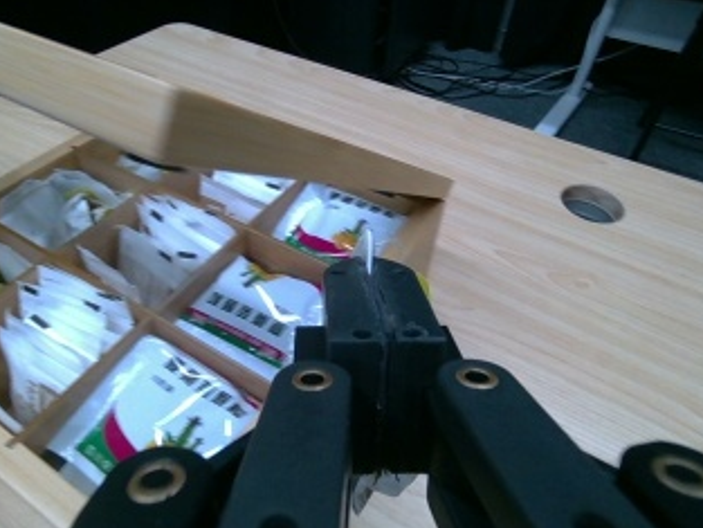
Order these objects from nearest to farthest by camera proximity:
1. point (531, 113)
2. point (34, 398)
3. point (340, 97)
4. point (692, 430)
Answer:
point (34, 398) → point (692, 430) → point (340, 97) → point (531, 113)

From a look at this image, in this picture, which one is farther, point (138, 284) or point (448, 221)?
point (448, 221)

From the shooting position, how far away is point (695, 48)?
4.287 ft

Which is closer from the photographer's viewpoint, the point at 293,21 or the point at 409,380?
the point at 409,380

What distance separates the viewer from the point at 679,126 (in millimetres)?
1781

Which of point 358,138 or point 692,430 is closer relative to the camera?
point 692,430

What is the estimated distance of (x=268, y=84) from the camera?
51.6cm

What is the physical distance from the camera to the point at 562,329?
0.317m

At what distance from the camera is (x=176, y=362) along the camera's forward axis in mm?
203

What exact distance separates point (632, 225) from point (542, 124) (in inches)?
56.90

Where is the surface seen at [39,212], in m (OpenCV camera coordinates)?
(-0.187, -0.031, 0.281)

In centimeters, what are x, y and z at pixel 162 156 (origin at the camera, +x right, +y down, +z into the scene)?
(-4.1, -2.3, 10.3)

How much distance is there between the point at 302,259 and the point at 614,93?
210.7 centimetres

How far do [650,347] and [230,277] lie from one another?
261 mm

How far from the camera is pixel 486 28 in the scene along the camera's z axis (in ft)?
6.893

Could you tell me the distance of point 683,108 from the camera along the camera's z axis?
1.861m

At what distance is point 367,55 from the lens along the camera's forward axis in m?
1.590

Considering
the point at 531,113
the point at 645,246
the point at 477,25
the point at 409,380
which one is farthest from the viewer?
the point at 477,25

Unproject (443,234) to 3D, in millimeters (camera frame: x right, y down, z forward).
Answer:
(68, -22, 370)

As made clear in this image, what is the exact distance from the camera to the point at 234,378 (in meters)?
0.201

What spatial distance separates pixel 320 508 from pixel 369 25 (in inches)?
65.61

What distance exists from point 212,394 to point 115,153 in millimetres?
205

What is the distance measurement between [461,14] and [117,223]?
2.170 meters
